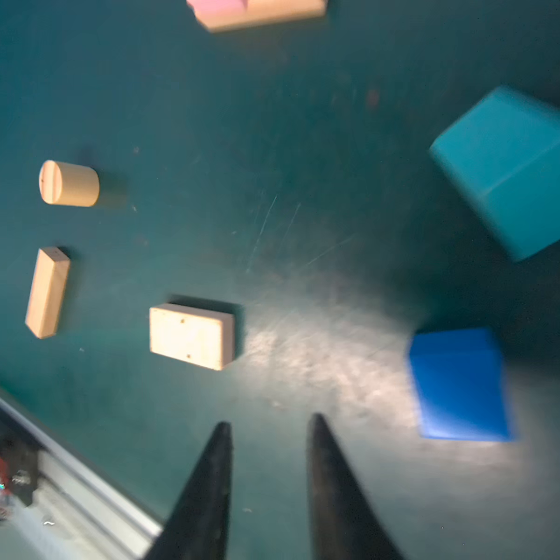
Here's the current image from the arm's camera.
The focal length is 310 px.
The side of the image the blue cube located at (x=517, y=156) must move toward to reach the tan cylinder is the left.
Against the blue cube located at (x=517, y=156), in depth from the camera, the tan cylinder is farther.
